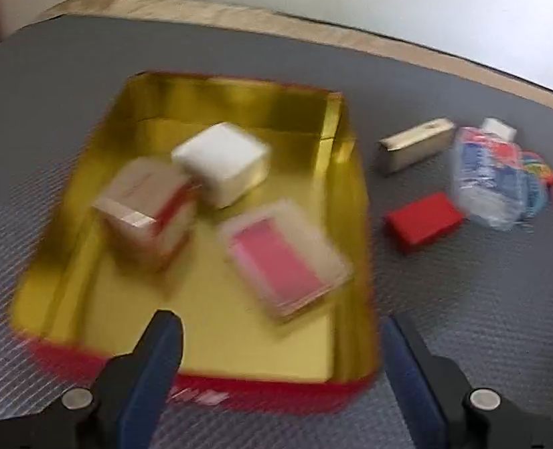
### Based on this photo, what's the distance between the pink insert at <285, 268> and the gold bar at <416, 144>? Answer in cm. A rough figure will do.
They're about 17 centimetres apart.

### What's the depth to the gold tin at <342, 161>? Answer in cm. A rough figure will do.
It's 29 centimetres away.

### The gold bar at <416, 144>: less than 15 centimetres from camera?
No

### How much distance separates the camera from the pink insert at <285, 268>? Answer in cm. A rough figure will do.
Somewhere near 23 centimetres.

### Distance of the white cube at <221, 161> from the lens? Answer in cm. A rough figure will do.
The white cube at <221, 161> sits about 27 centimetres away.

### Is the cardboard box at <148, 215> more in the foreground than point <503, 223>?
Yes

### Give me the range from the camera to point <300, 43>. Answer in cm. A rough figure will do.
47 centimetres from the camera.

